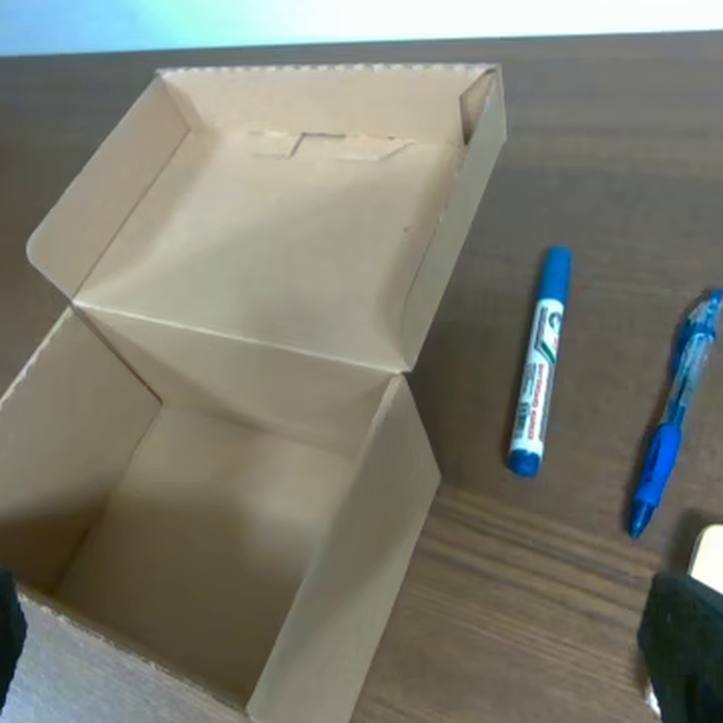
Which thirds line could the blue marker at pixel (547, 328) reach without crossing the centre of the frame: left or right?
Right
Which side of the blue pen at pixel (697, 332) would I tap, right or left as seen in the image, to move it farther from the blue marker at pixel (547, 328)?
Left
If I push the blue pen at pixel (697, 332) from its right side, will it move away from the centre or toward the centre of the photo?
Toward the centre
